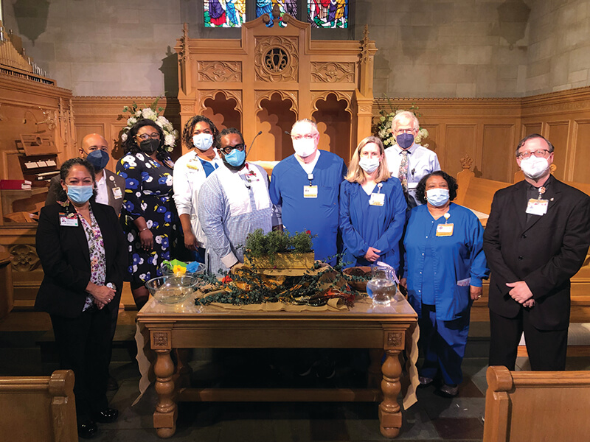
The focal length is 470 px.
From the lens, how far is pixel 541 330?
2.47 m

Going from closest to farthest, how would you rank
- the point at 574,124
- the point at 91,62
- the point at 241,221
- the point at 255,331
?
the point at 255,331
the point at 241,221
the point at 574,124
the point at 91,62

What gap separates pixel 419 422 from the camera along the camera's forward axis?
2637mm

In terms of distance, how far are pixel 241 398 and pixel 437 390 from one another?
4.06 ft

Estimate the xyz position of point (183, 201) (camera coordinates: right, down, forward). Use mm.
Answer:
(-780, -136, 3277)

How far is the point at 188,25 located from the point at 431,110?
3.89 metres

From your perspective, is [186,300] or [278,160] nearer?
[186,300]

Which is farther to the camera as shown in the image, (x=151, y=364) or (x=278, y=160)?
(x=278, y=160)

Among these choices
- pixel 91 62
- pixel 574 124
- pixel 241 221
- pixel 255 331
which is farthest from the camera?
pixel 91 62

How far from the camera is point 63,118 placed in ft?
21.2

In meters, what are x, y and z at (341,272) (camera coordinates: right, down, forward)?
(0.27, 0.30, 2.70)

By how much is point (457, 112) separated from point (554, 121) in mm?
1368

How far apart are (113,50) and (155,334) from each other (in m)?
5.91

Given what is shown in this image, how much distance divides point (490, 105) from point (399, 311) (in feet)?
19.1

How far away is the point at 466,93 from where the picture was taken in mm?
7207

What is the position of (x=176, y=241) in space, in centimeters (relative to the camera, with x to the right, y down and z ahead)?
(-88, 15, 349)

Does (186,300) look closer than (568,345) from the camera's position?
Yes

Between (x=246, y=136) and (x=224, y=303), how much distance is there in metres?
4.15

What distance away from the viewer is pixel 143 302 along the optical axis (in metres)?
3.35

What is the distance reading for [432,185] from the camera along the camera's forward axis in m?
2.83

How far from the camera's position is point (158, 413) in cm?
248

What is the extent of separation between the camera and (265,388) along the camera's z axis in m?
2.72

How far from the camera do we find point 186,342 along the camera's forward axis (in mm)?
2402
